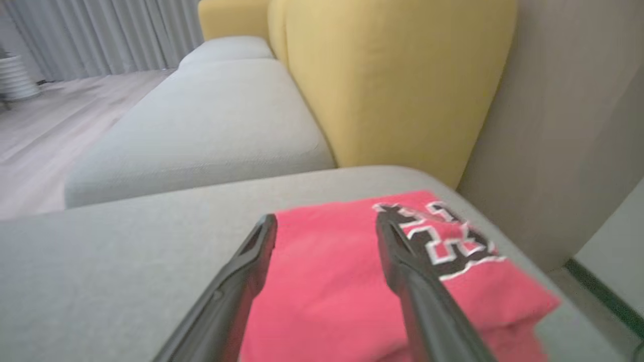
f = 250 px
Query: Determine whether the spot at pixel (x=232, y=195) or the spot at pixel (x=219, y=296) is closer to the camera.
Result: the spot at pixel (x=219, y=296)
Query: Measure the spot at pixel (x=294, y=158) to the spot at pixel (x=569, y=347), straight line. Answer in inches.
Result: about 18.2 in
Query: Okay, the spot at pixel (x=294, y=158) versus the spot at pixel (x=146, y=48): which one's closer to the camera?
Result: the spot at pixel (x=294, y=158)
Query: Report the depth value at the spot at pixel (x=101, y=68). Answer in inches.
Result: about 108.5 in
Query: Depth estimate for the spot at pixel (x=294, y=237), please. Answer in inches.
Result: about 8.2 in
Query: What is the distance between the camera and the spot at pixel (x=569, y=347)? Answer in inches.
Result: about 7.3 in
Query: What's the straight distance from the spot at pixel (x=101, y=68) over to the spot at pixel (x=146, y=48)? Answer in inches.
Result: about 22.8 in
